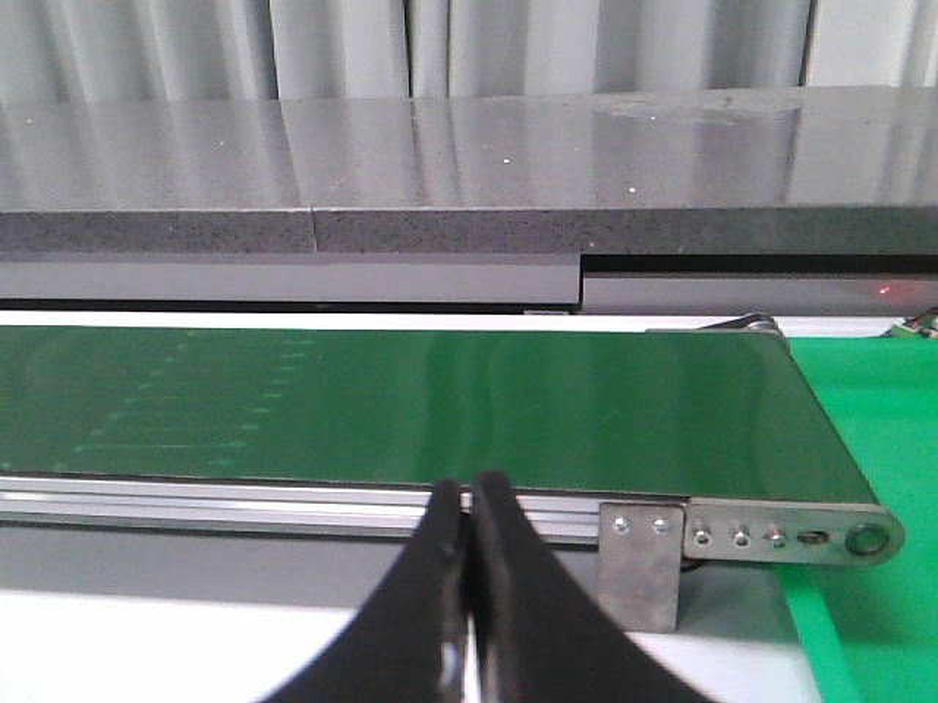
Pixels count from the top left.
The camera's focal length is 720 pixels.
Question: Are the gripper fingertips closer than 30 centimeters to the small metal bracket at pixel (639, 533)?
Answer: yes

